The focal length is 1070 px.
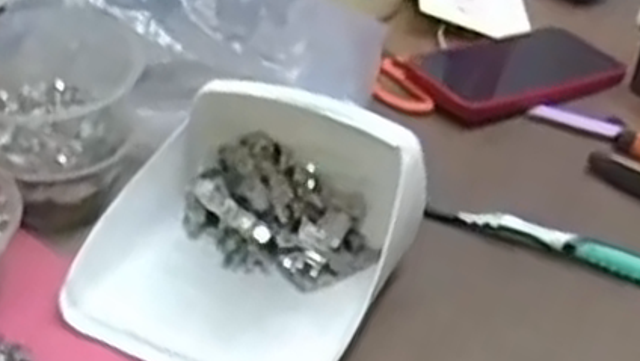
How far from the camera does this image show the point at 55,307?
0.56 metres

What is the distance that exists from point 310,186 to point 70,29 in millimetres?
192

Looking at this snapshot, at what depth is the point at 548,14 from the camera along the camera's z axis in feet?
2.99

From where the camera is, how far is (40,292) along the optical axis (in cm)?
56.7

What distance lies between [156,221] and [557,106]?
31.9 centimetres

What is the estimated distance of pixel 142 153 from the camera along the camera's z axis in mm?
682

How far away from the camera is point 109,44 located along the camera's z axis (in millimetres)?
682

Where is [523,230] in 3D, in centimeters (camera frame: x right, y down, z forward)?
(12.0, 2.9, 65.5)

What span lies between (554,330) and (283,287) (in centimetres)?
15.0

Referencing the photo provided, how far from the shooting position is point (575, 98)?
2.684ft

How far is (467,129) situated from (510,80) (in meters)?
0.16

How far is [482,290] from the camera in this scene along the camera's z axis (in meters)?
0.62

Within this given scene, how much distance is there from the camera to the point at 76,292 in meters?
0.55

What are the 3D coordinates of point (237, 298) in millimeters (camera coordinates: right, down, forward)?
(-45, 64, 584)

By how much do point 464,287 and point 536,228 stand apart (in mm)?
65

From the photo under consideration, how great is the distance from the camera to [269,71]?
735 millimetres

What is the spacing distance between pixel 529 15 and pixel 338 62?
22.0 cm

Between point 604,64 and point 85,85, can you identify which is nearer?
point 85,85

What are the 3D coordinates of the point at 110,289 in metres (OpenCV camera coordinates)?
(-0.110, 0.057, 0.560)
